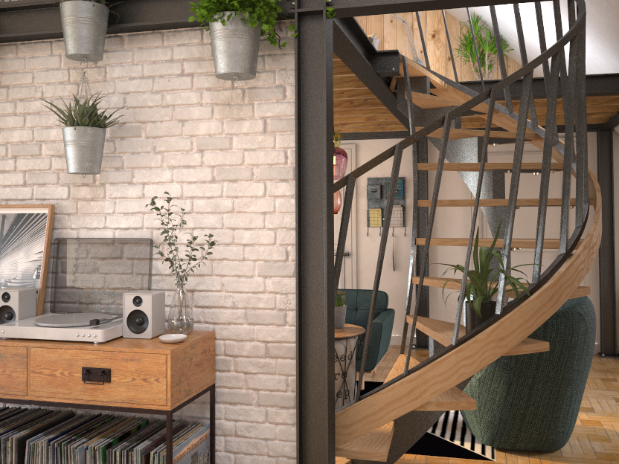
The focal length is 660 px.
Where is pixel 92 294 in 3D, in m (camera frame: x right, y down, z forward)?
(-1.02, 0.29, 3.14)

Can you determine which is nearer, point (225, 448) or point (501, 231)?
point (225, 448)

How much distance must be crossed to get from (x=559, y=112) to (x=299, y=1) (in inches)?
148

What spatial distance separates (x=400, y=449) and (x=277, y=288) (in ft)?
3.79

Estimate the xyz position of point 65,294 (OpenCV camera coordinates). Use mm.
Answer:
(-1164, 294, 3181)

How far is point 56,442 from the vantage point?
2.74 metres

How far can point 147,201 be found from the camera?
10.1ft

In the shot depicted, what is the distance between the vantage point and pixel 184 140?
9.95 ft

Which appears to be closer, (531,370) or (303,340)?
(303,340)

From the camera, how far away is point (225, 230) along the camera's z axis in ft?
9.82

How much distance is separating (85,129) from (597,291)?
585 cm

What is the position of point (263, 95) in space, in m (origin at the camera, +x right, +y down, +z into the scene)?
(-0.21, -0.61, 2.93)

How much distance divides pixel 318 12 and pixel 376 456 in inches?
77.2

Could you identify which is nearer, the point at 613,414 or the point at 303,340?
the point at 303,340

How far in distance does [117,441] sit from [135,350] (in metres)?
0.45

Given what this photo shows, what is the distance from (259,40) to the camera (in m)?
2.76

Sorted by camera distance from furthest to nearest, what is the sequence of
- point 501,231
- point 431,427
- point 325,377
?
point 431,427 → point 501,231 → point 325,377

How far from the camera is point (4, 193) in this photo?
330 cm

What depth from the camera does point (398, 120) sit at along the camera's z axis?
20.3 ft

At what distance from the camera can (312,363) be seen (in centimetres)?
286

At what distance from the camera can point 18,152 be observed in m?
3.27

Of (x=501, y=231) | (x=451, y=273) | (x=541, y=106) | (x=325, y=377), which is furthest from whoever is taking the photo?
(x=451, y=273)

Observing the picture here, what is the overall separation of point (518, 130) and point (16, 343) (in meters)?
2.40
